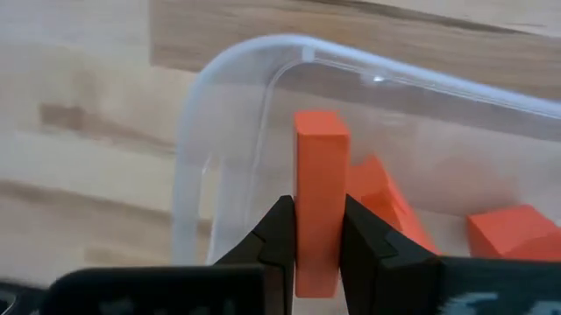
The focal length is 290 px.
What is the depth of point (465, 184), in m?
0.156
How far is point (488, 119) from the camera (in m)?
0.140
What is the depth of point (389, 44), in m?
0.130
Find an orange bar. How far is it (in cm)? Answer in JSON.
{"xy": [322, 132], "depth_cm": 7.9}
